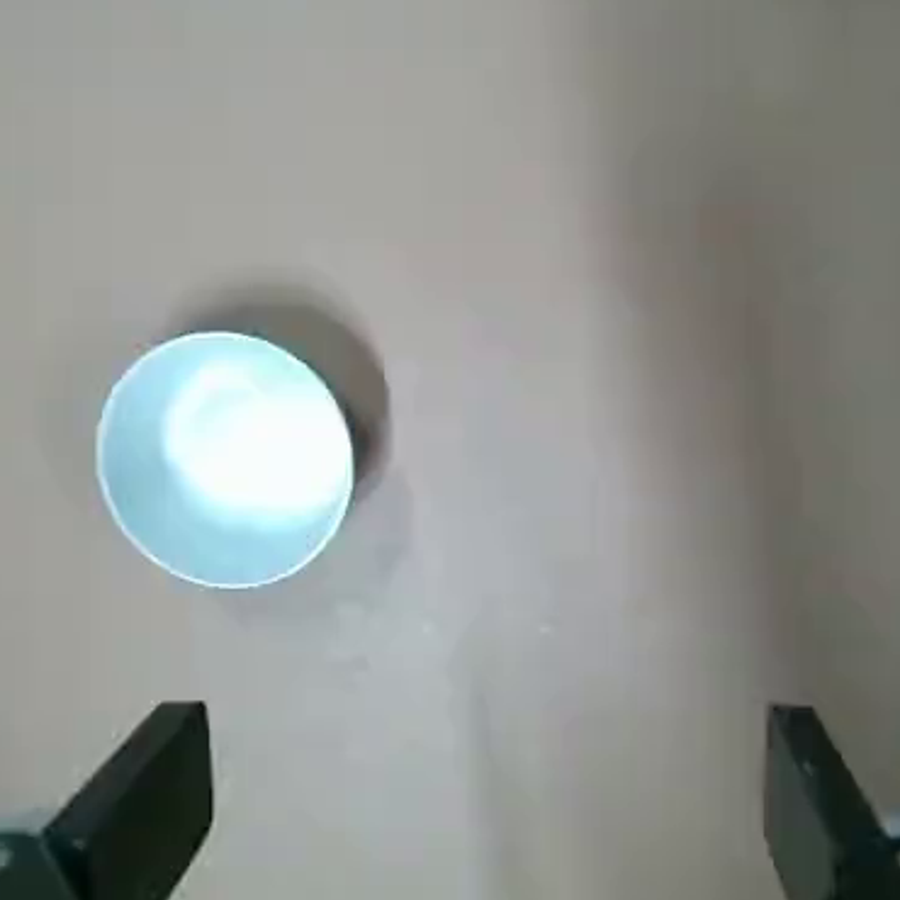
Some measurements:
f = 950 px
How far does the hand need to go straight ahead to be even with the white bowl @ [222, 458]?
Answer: Approximately 12.3 in.
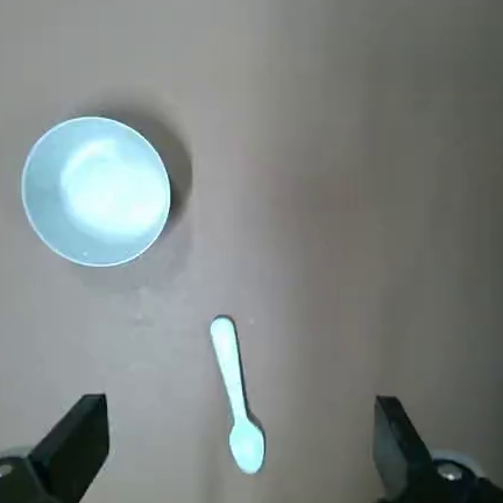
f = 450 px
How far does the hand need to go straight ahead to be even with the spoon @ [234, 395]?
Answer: Approximately 10.4 in.
